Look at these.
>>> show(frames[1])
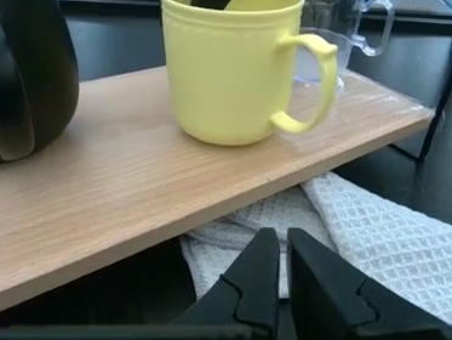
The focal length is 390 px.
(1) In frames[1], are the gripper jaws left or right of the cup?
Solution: left
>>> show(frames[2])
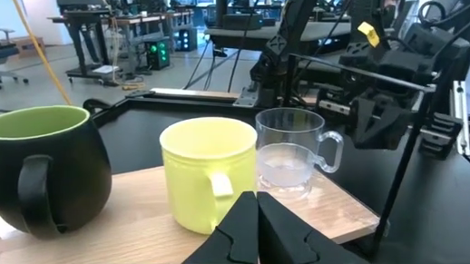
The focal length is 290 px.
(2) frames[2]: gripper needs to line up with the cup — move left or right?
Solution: left
